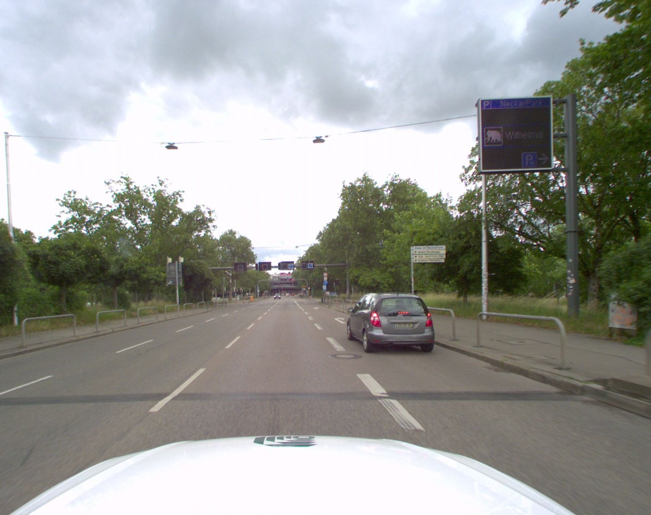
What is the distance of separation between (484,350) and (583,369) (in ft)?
8.16

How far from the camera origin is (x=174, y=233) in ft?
138

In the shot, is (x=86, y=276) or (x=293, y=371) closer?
(x=293, y=371)

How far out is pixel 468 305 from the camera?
66.8 feet

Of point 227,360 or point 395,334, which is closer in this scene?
point 227,360

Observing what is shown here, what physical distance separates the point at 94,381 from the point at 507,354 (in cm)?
863

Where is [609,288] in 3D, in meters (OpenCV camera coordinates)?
(6.82, 0.81, 10.10)

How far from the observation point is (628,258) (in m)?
10.3

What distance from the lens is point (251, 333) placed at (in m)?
14.1

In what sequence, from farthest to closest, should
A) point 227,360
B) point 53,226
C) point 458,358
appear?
point 53,226 → point 458,358 → point 227,360

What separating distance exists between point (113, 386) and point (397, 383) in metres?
4.95

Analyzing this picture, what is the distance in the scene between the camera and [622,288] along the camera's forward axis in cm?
1000

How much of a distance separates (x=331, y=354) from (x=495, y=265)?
47.0ft

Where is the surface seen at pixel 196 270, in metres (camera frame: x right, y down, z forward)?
(-15.58, 1.55, 43.26)

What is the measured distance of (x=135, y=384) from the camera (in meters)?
6.04

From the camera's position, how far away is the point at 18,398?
523 cm

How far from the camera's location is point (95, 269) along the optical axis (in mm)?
19938

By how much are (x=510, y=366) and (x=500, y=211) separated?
14.7m

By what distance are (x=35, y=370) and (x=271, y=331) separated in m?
8.17

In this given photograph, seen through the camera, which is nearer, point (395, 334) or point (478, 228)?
point (395, 334)

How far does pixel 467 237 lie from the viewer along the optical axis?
18.3m

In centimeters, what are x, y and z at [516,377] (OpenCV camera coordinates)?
(336, 215, 702)

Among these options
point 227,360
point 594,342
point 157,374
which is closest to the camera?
point 157,374
